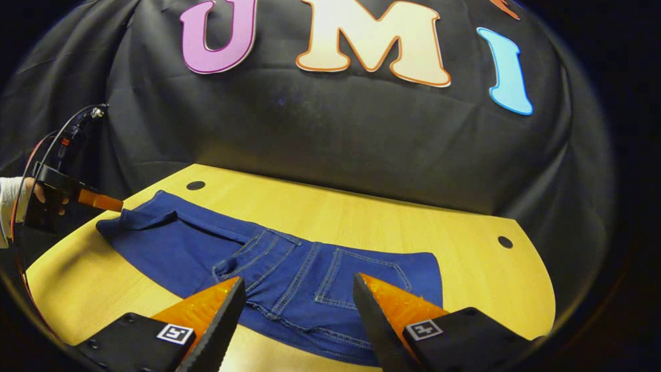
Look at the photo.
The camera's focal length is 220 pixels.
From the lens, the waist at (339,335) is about 18.4 cm away.
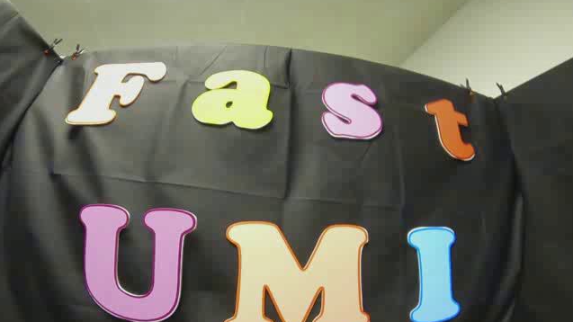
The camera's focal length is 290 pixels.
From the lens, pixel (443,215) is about 71.5 cm away.
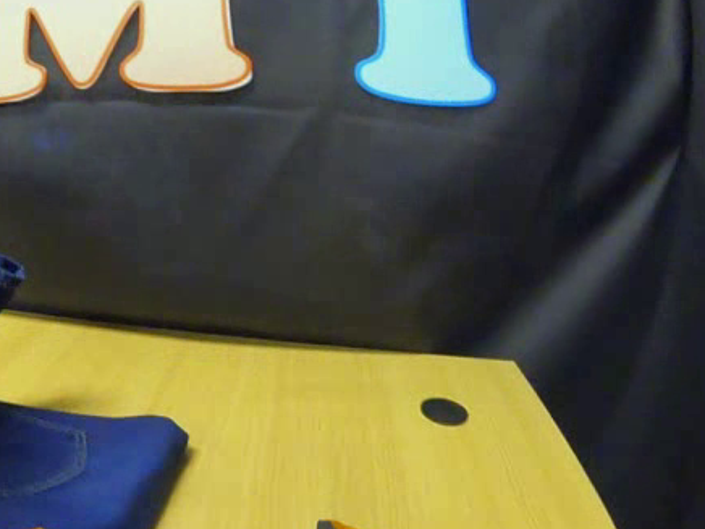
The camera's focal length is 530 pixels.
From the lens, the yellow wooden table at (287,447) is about 45.2 cm away.
